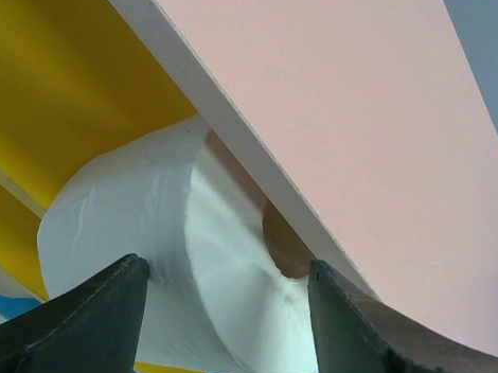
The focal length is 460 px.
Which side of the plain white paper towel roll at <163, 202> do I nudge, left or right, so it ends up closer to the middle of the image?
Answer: Left.
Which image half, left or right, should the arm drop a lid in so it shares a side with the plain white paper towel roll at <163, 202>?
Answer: Left.
